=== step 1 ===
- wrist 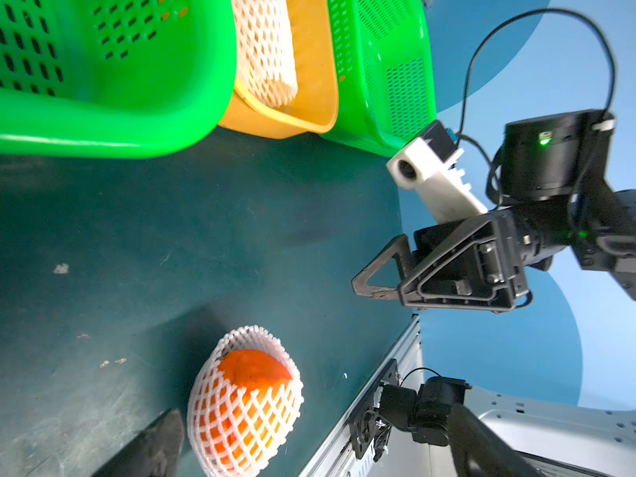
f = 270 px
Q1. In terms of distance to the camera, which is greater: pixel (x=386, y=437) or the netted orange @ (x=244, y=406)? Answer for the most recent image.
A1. pixel (x=386, y=437)

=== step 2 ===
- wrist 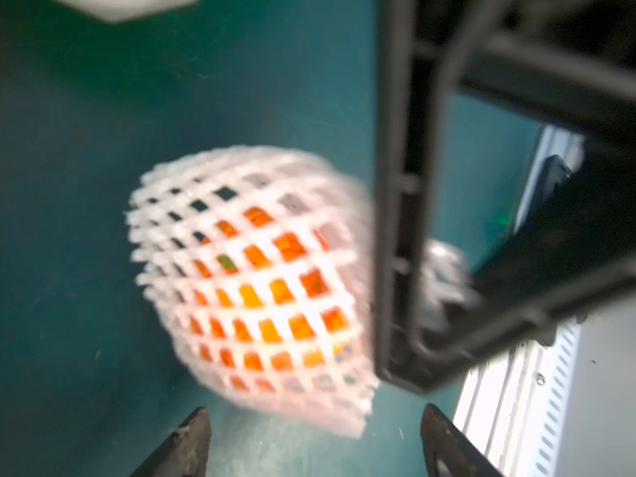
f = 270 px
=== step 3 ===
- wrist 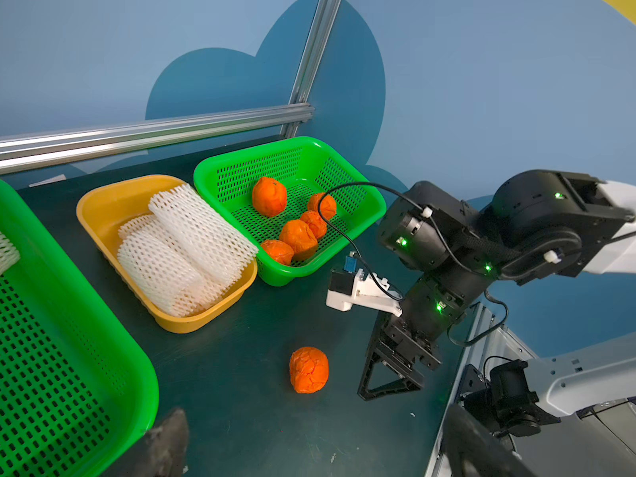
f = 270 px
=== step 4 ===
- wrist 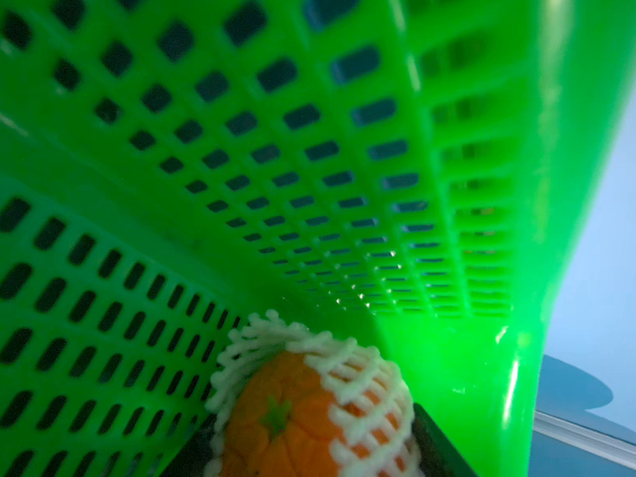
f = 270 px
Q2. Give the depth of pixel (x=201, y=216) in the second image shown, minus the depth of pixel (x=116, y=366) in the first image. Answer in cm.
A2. -8.2

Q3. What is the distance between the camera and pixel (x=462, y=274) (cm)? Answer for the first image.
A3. 21.0

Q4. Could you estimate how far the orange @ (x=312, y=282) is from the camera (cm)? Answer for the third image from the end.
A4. 8.1

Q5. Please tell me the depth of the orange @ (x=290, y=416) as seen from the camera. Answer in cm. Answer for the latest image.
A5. 6.5

